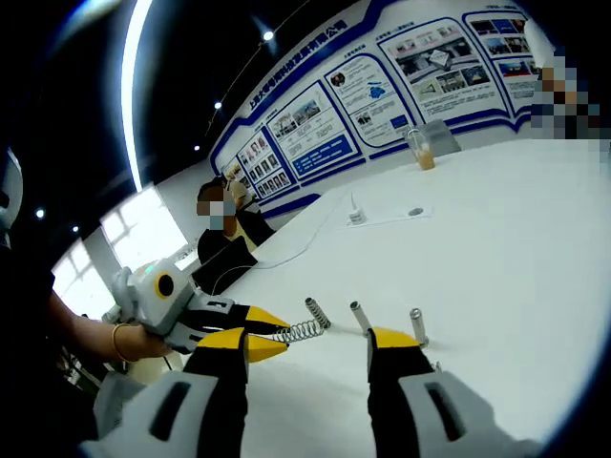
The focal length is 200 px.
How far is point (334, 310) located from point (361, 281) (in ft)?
0.23

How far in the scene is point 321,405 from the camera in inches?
6.41

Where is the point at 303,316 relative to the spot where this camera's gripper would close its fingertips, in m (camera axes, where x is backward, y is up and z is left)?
(-0.206, -0.079, 0.014)

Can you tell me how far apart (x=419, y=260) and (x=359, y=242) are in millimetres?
181

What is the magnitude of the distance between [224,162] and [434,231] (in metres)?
4.50

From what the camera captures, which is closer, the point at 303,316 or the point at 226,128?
the point at 303,316

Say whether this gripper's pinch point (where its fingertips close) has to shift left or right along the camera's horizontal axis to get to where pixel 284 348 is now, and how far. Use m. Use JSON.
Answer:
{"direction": "left", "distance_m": 0.026}

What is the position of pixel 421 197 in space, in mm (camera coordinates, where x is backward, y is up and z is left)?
(-496, 107, -317)

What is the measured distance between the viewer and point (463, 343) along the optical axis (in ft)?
0.46

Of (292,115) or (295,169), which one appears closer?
(292,115)

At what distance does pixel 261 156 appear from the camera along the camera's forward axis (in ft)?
10.52

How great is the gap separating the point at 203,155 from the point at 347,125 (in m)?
3.97

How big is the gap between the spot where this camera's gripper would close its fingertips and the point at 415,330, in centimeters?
11.6

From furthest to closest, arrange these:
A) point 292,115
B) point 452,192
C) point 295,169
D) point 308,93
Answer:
point 295,169 → point 292,115 → point 308,93 → point 452,192

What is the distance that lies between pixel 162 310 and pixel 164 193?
193.14 inches

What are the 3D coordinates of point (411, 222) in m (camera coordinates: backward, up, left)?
(-0.418, 0.031, -0.236)

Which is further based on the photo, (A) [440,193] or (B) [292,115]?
(B) [292,115]

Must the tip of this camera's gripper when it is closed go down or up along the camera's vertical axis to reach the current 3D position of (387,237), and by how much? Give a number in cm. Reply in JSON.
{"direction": "up", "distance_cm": 5.9}

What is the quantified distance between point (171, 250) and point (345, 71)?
15.052 ft

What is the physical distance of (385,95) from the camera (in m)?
1.57

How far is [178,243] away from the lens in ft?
12.66

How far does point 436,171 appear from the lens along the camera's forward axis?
61.9 cm

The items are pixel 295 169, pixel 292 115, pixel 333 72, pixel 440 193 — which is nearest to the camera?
pixel 440 193

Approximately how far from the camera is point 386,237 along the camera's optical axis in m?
0.42

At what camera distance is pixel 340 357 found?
0.22m

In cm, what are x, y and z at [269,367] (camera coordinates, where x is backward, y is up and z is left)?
(-25.0, -19.8, 5.9)

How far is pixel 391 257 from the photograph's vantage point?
0.35 meters
